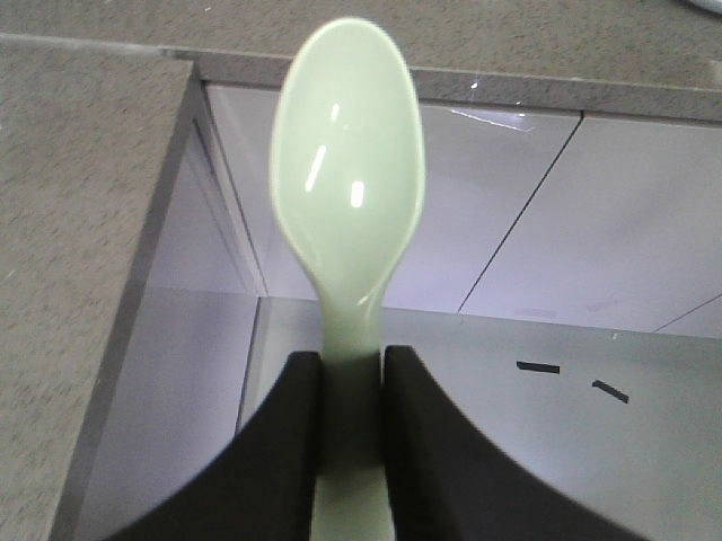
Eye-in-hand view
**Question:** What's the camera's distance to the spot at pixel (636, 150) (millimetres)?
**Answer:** Depth: 637mm.

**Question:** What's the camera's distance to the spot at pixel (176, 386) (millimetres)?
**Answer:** Depth: 677mm.

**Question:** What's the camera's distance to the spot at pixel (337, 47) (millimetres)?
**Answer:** Depth: 120mm.

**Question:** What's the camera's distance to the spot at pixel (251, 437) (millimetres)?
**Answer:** Depth: 82mm.

